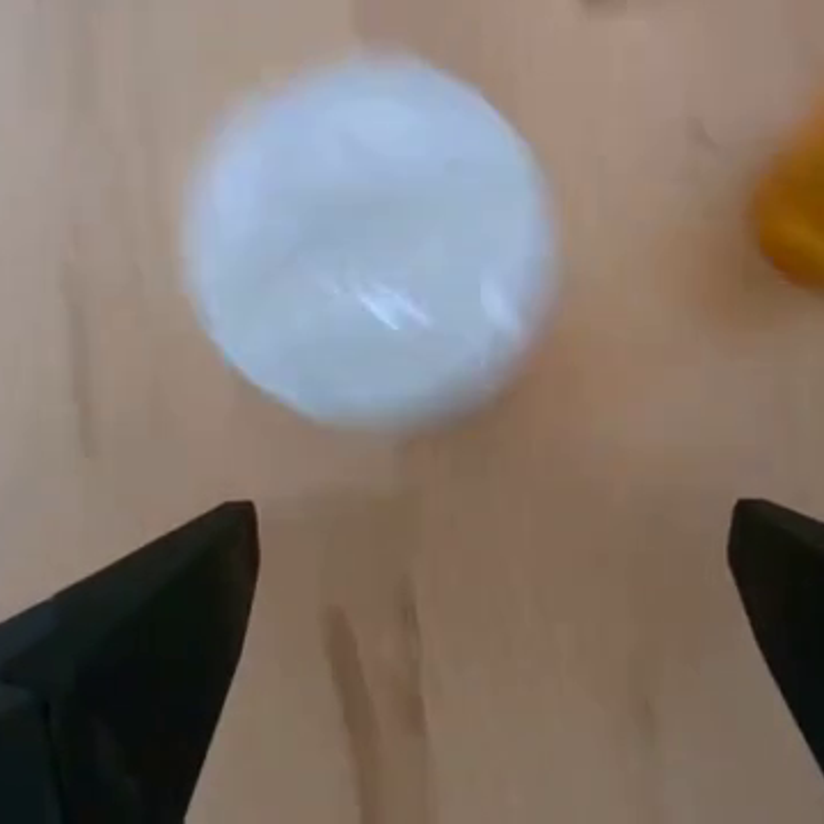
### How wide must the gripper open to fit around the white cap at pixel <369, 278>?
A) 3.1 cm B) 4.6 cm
B

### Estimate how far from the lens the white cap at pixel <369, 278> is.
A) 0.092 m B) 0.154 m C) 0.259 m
A

